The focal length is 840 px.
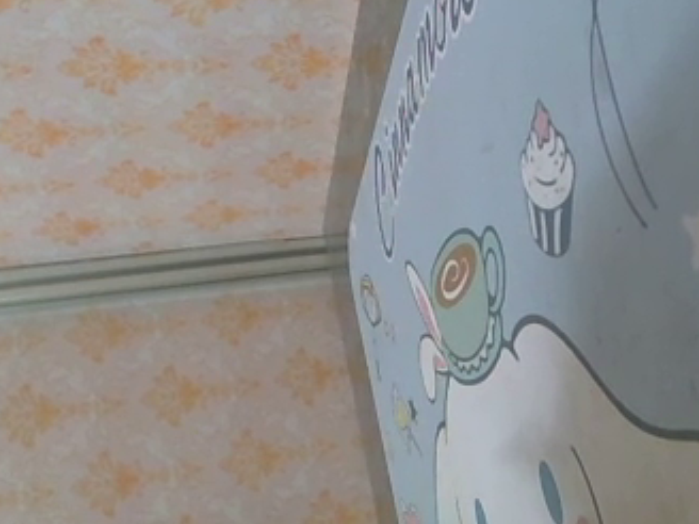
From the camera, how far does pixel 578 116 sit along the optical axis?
0.093 m

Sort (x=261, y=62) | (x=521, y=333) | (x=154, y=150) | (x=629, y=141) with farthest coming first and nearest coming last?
1. (x=154, y=150)
2. (x=261, y=62)
3. (x=521, y=333)
4. (x=629, y=141)

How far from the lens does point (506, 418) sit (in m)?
0.123

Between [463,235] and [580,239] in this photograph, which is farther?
[463,235]

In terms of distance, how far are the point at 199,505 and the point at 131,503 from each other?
0.189ft

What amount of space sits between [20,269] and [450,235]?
730mm

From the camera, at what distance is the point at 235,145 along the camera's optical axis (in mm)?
684

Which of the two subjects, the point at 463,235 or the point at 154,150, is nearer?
the point at 463,235

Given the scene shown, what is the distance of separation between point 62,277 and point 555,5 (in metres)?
0.767

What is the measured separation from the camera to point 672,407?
0.079 meters

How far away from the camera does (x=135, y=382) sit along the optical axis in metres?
0.797

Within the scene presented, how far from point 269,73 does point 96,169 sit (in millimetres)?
171

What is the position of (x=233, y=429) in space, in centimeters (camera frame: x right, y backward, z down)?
(-10.5, -78.5, 15.5)

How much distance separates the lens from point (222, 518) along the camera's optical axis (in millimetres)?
750

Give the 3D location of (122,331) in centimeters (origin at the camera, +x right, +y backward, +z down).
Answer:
(-21.0, -81.5, 6.6)

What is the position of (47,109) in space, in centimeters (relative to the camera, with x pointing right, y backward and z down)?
(-20.6, -61.2, -10.5)

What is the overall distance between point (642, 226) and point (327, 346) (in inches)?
29.58

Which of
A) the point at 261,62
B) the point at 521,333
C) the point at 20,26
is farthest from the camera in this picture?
the point at 261,62

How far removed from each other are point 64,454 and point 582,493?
73.3cm

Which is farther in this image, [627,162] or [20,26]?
[20,26]

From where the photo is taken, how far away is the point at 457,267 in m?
0.140

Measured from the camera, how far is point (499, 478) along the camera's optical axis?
12.7 centimetres

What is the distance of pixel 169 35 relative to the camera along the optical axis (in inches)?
22.03
